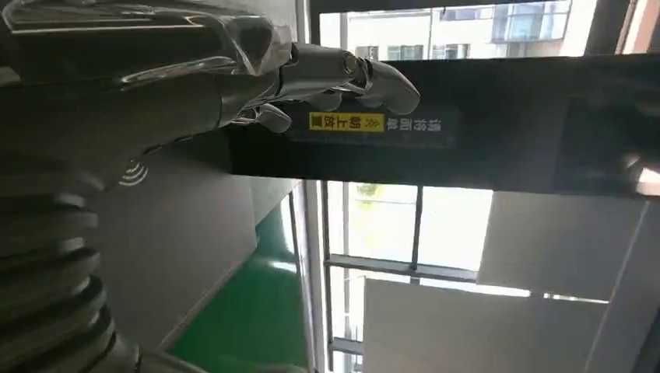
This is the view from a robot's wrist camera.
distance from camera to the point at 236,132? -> 0.520 m.
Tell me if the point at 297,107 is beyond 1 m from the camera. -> No.
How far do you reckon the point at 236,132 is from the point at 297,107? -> 0.115 m.
